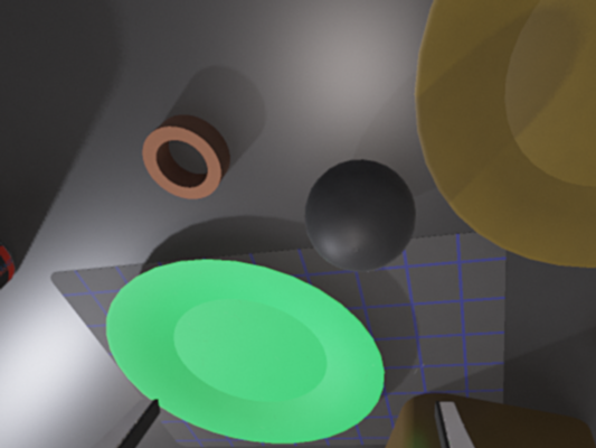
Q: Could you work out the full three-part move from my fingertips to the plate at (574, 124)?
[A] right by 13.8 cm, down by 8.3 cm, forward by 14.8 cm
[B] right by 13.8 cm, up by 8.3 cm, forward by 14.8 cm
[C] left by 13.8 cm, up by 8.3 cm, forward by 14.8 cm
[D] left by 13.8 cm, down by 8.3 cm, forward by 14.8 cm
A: B
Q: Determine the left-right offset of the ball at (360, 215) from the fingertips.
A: Right by 1.8 cm.
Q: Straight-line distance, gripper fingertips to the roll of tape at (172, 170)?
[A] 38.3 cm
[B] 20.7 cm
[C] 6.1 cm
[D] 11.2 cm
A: B
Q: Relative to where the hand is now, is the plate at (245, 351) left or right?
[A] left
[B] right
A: A
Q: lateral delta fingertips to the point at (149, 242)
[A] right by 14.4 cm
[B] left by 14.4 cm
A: B
